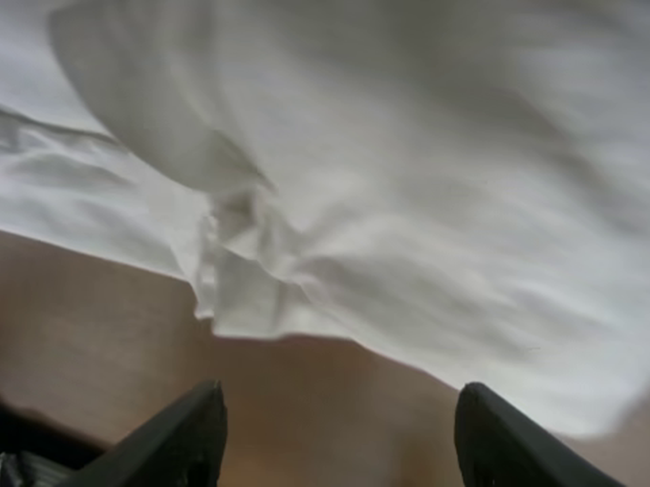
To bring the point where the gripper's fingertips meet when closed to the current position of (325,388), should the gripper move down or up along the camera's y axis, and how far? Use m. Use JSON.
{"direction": "down", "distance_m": 0.040}

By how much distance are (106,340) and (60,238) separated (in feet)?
0.239

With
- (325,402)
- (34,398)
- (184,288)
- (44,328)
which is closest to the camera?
(184,288)

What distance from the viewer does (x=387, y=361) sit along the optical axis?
200mm

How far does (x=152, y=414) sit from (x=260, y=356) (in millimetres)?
127

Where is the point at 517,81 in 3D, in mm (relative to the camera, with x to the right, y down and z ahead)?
(53, -45, 118)

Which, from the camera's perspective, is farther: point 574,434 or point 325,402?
point 325,402

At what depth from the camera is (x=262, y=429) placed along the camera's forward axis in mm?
269

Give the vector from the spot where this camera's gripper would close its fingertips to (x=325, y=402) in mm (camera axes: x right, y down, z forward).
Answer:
(-3, 50, 139)

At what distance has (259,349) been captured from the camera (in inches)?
8.74

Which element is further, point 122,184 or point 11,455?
point 11,455

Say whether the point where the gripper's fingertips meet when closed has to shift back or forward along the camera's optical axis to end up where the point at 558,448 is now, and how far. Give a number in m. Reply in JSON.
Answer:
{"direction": "back", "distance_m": 0.031}

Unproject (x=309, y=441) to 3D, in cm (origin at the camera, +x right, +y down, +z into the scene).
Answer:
(-0.9, 11.9, 26.3)

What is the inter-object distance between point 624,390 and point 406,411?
0.096 meters

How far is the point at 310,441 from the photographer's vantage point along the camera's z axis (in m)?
0.262

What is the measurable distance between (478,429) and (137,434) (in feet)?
0.194

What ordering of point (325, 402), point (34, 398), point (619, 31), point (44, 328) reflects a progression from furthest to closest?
point (34, 398) → point (44, 328) → point (325, 402) → point (619, 31)

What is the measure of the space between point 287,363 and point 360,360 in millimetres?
40

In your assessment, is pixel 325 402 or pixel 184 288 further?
pixel 325 402

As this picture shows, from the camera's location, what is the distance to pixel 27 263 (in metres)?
0.234

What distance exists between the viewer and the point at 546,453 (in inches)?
2.41

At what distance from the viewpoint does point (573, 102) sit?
0.117 metres

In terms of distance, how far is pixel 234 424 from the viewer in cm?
27.6

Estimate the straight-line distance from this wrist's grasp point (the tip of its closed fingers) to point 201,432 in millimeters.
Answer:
29

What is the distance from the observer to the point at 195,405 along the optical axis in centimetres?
7.9

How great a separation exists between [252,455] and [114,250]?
17.0cm

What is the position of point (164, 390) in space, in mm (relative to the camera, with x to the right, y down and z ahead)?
(-99, 91, 274)
